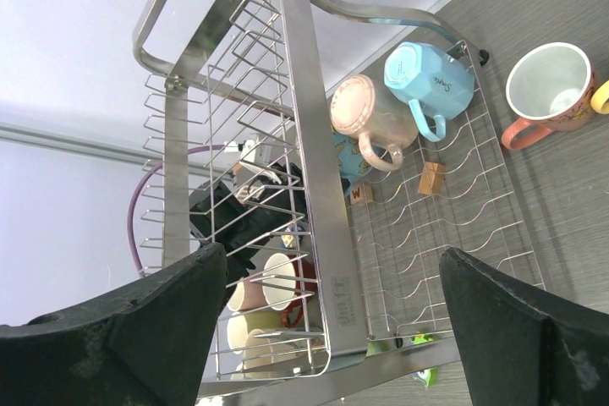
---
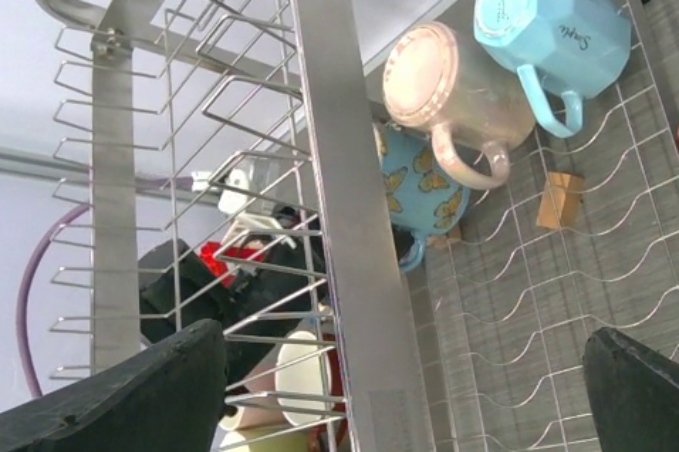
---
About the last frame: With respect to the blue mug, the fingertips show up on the left side of the frame.
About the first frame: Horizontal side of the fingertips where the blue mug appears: right
